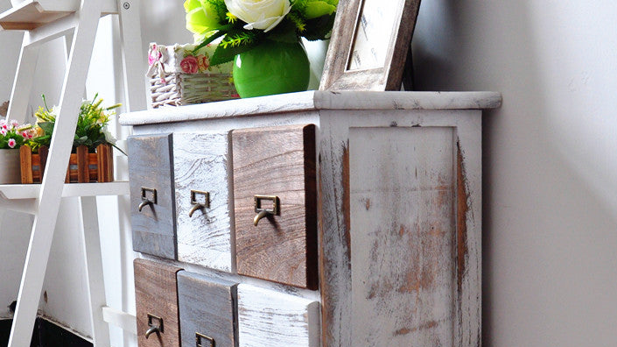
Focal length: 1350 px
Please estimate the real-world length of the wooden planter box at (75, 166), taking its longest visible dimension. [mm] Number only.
189
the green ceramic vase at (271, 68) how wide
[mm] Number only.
118
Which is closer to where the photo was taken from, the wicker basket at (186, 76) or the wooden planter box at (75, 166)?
wicker basket
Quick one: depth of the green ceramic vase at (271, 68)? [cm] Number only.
207.9
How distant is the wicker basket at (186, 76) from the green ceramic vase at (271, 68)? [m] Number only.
0.221
